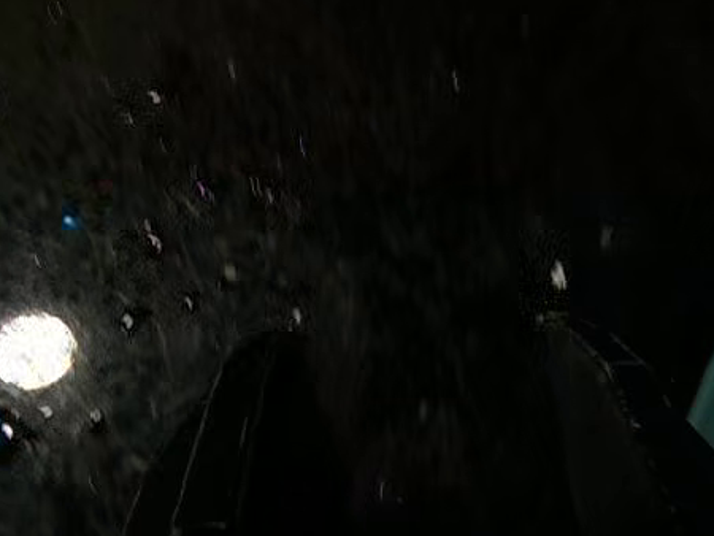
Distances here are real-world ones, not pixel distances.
### I'd like to know the distance between the spot at <702, 45> and the spot at <332, 214>. A rough figure will do. Don't use digits.
twelve centimetres

### Judge whether the spot at <332, 214> lies more than 40 centimetres away from the camera.
no

### Depth of the spot at <702, 45> from the viewer? A rough figure will do. Don't use digits.
nineteen centimetres

